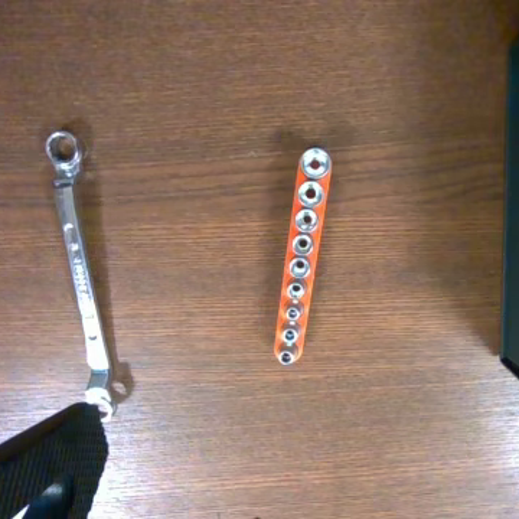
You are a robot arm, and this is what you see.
How far away does the silver wrench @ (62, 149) sit from the point where this was shot? Measure in mm. No need to be exact. Say it as you would aloud. Answer: two hundred sixty-one millimetres
Should you shift left or right to be lined up with the silver wrench? Answer: left
